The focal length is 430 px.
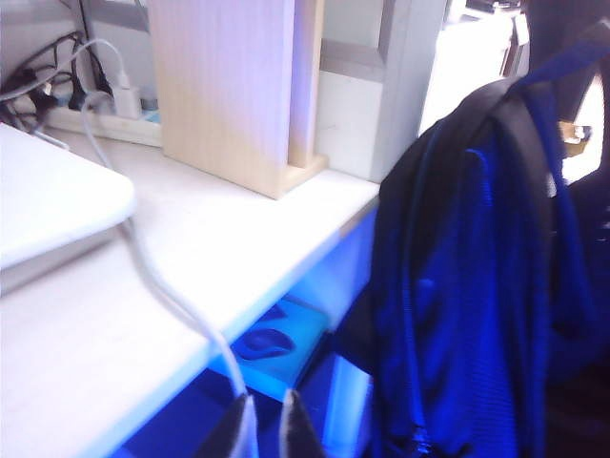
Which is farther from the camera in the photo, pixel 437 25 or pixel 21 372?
pixel 437 25

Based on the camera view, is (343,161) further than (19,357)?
Yes

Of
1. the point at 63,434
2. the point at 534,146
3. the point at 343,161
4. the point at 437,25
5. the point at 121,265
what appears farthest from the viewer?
the point at 343,161

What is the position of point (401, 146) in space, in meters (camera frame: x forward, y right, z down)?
(0.557, 0.114, -0.108)

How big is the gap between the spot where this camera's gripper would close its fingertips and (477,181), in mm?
248

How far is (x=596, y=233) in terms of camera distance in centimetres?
57.3

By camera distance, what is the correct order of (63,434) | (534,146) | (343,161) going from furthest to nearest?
(343,161) > (534,146) > (63,434)

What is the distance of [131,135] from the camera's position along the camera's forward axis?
0.625 meters

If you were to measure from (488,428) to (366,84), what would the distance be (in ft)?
1.301

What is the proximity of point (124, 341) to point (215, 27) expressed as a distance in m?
0.343

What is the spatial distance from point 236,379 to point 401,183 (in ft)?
0.646

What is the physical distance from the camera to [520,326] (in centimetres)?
34.8

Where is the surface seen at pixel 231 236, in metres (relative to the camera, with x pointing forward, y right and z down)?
(0.453, -0.086, 0.006)

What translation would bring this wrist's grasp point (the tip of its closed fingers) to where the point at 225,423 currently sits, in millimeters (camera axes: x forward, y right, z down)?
(-11, -8, -1)

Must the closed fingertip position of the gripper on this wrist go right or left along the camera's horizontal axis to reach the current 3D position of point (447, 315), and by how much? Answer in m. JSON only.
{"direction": "right", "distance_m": 0.107}

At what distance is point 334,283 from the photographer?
70.8 centimetres

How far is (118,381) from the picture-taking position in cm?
29.9

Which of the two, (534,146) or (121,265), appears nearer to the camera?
(534,146)

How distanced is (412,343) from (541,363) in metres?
0.121

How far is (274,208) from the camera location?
0.509 meters

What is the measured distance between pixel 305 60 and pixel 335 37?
0.236 feet

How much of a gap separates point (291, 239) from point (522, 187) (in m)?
0.232

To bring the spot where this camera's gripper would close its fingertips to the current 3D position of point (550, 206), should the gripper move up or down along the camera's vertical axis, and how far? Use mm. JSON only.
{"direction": "up", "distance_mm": 56}

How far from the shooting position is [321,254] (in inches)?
18.38

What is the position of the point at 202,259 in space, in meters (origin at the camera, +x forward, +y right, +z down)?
(0.417, -0.107, 0.028)

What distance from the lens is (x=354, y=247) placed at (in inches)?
25.72

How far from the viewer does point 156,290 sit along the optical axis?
373mm
